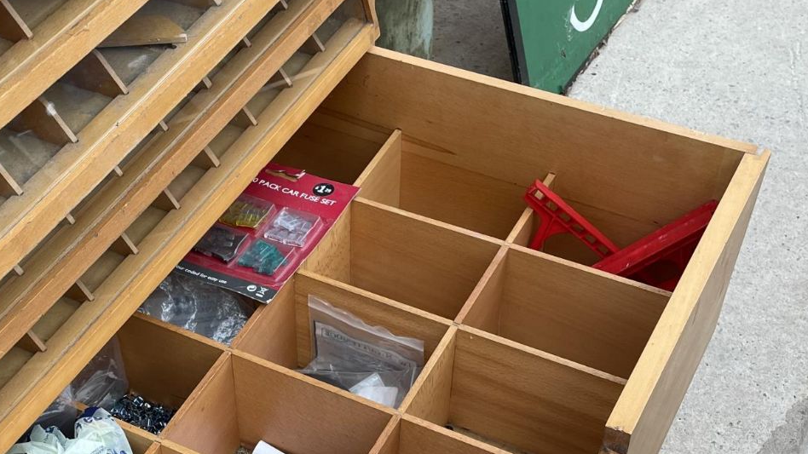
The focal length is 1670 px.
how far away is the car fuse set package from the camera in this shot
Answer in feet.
The car fuse set package is at a depth of 4.5 feet.

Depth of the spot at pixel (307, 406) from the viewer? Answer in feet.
From the lens, the spot at pixel (307, 406) is about 4.2 feet away.

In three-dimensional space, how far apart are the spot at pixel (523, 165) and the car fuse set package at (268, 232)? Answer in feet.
The vector from the spot at pixel (523, 165) to the car fuse set package at (268, 232) has a length of 0.7 feet.

